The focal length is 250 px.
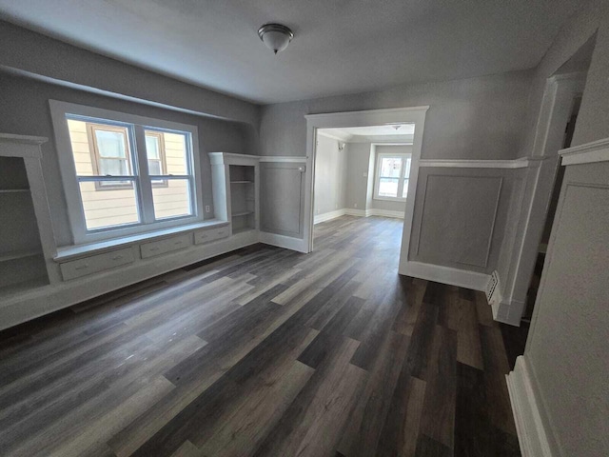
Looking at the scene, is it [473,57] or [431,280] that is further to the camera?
[431,280]

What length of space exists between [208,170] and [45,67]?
2192mm

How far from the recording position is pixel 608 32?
121 cm

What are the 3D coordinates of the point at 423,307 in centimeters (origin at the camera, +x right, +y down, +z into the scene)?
(131, 87, 271)

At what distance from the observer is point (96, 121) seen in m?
2.88

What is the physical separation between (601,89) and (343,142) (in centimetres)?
671

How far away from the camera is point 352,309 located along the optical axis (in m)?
2.64

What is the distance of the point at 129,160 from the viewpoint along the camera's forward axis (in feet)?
10.6

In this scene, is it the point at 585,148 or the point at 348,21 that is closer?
the point at 585,148

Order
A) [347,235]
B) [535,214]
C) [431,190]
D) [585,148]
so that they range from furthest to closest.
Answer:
[347,235]
[431,190]
[535,214]
[585,148]

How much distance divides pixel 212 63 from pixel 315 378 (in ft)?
10.2

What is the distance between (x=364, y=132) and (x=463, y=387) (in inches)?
248

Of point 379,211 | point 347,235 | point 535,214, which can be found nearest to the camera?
point 535,214

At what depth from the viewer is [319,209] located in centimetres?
704

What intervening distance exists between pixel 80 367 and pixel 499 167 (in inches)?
171

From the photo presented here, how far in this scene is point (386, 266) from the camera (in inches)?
153

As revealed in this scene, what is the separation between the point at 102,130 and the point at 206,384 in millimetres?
3121

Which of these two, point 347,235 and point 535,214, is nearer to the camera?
point 535,214

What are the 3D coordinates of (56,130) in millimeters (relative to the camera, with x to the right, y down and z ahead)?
(-2568, -1010, 2551)

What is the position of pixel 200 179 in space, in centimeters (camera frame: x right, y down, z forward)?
(-172, -81, 407)

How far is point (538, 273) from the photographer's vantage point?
12.5 ft

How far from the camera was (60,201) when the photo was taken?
8.84 feet

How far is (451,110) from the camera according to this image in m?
2.94
